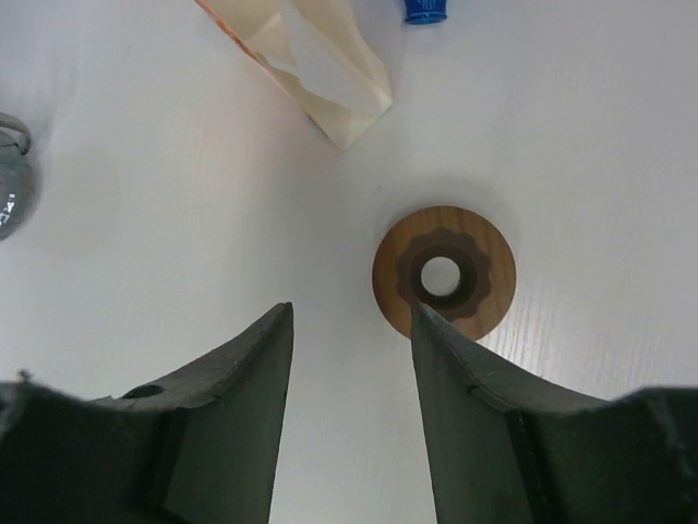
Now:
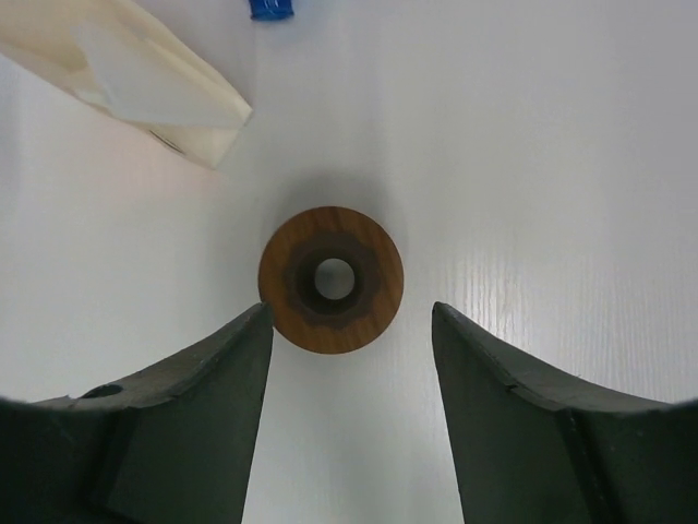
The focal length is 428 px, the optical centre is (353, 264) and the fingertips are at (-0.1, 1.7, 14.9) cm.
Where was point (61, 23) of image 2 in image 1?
out of view
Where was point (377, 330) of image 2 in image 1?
[480, 332]
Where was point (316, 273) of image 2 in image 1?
[423, 268]
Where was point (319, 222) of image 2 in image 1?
[443, 219]
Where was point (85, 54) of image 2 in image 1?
[285, 29]
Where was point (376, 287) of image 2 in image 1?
[486, 292]
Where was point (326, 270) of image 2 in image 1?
[433, 267]
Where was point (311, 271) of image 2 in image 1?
[421, 265]
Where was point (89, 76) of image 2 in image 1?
[285, 48]
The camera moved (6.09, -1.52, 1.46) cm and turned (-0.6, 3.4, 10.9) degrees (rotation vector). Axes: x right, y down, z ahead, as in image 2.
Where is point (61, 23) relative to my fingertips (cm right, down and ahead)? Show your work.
Match in image 1: out of view, so can't triangulate
Estimated depth: about 21.8 cm
Right of the camera: about -15.1 cm
Down from the camera: about -12.4 cm
From the fingertips = (right, down, depth) - fingertips = (-15.1, -12.4, 21.8) - (-0.1, 1.7, 14.9) = (-15.0, -14.1, 6.9) cm
Between the fingers? no
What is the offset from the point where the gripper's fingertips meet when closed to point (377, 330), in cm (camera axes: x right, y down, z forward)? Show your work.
Match in image 1: (480, 332)
Lens distortion: small
With the camera's turn undone = (480, 332) rotated by (0.6, -3.4, -10.9) degrees = (463, 304)
Disparity in x = 463 - 377 = 86 px
Pixels from centre = 463 - 353 = 110 px
Depth = (focal length * move right - pixels from centre * move ahead) / disparity = (428 * 6.09 - 110 * 1.46) / 86 = (2606.52 - 160.6) / 86 = 2445.92 / 86 = 28.4 cm
Right of the camera = (x - centre x) * depth / focal length = (377 - 353) * 28.4 / 428 = 1.6 cm
Down from the camera = (y - centre y) * depth / focal length = (330 - 264) * 28.4 / 428 = 4.4 cm
From the fingertips = (right, down, depth) - fingertips = (1.6, 4.4, 28.4) - (-0.1, 1.7, 14.9) = (1.7, 2.7, 13.5) cm
Between the fingers? no
